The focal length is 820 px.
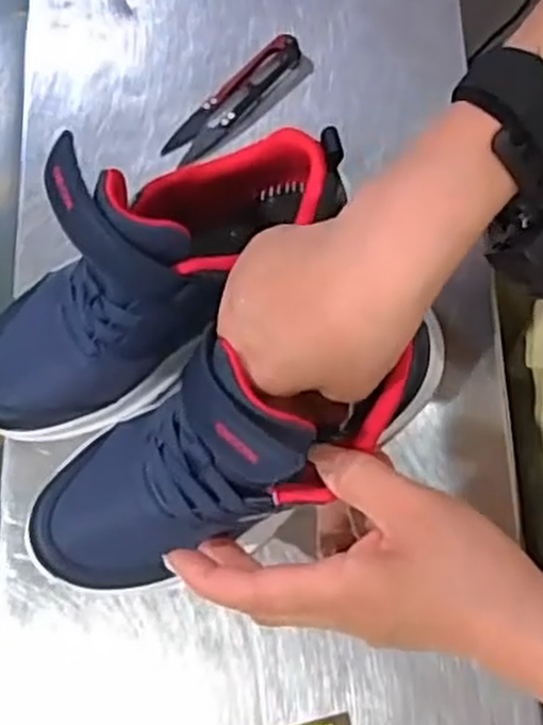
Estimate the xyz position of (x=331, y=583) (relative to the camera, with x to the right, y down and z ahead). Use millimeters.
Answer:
(23, 83, 317)

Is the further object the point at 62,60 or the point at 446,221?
the point at 62,60

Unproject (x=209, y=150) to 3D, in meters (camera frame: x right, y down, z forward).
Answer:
(-0.036, -0.125, 0.476)

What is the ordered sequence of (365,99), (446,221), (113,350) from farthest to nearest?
(365,99) > (113,350) > (446,221)

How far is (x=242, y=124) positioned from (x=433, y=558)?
283 mm

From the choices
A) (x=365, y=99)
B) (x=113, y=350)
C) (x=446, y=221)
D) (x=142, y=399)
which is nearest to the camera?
(x=446, y=221)

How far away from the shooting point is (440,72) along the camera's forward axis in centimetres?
48.0

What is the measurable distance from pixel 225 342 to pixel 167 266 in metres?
0.046

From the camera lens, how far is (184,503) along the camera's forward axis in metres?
0.370

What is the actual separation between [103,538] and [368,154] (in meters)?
0.257

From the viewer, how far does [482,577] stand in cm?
30.4

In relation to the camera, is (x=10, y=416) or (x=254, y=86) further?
(x=254, y=86)

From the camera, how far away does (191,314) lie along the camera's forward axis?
380 millimetres

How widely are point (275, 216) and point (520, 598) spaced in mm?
238

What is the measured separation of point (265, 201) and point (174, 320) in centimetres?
10.4

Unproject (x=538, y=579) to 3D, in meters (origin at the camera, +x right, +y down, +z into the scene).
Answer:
(0.100, 0.081, 0.305)

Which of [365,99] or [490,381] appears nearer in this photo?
[490,381]

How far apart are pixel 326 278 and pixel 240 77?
0.227 m

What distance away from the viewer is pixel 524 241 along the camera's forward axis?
1.068 feet

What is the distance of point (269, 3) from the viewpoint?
50.7 centimetres

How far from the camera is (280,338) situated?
0.317 meters

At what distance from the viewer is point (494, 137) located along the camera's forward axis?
283 millimetres

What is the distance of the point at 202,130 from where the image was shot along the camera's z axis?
1.576 feet
